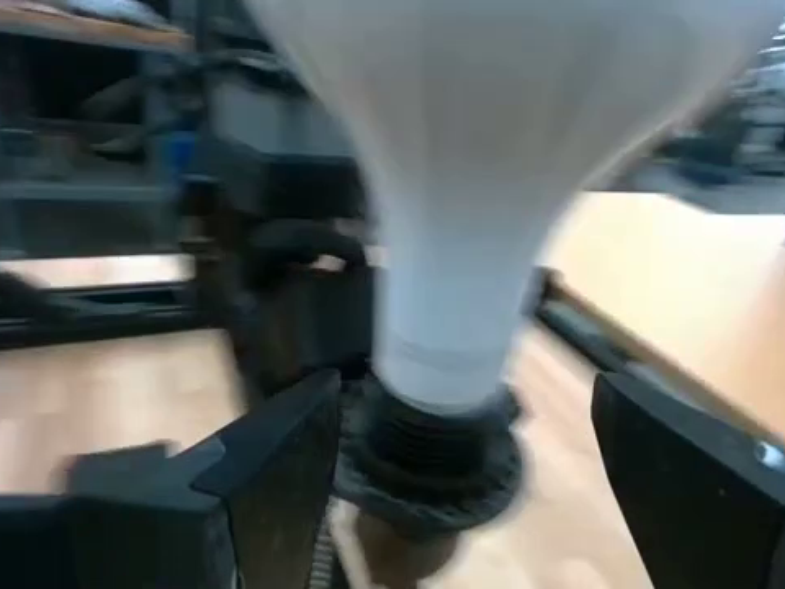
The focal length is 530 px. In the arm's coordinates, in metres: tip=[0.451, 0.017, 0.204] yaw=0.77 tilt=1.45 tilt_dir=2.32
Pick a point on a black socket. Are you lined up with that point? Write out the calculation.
Black socket: at (426, 467)
Going straight down, the gripper lands at: (449, 488)
Error right in the image ~ -0.006 m
Error up in the image ~ 0.004 m
Image right, in the arm's axes = (cos(yaw), sin(yaw)) = (cos(0.77), sin(0.77)) = (0.718, 0.696)
Image up, in the arm's axes = (-sin(yaw), cos(yaw)) = (-0.696, 0.718)
Move = error right * image right + error up * image up = -0.006 * (0.718, 0.696) + 0.004 * (-0.696, 0.718) = (-0.007, -0.001) m
Target = tip + move = (0.451, 0.017) + (-0.007, -0.001) = (0.444, 0.016) m
Length of the move = sqrt((-0.007)**2 + (-0.001)**2) = 0.007 m
Lined up (within 0.02 m)? 0.007 < 0.02, so yes
